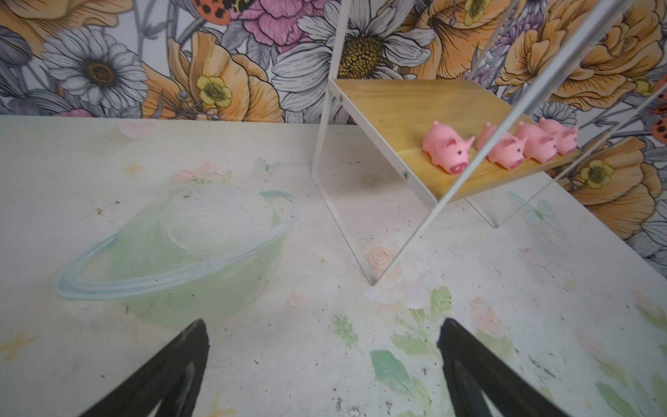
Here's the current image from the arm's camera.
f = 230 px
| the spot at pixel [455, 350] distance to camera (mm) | 86 |
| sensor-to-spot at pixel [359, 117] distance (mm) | 259 |
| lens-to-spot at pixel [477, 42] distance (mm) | 523 |
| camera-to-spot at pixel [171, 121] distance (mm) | 431 |
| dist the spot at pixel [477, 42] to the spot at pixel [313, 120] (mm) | 399 |
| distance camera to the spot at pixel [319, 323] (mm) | 268 |
